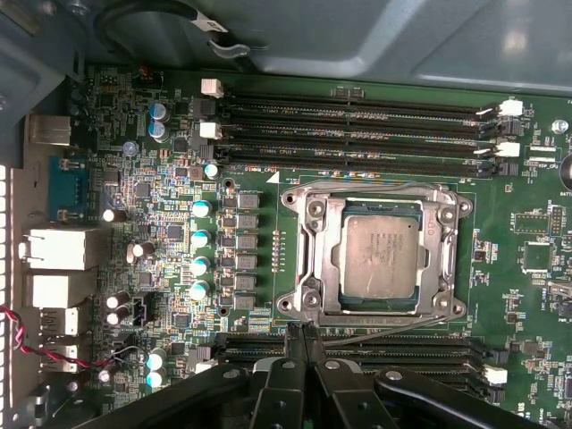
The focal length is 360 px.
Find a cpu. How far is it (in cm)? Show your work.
Position in the image: (379, 264)
Endpoints: (379, 215), (379, 298)
Apparent span = 298 − 215 = 83 px
Physical span ≈ 4.3 cm
Distance = focal length × physical span ÷ apparent span = 360 × 4.3 ÷ 83 = 18.7 cm
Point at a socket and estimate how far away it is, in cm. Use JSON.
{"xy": [309, 259], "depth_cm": 18.4}
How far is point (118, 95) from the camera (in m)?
0.180
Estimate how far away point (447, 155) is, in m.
0.189
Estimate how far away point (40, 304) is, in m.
0.154
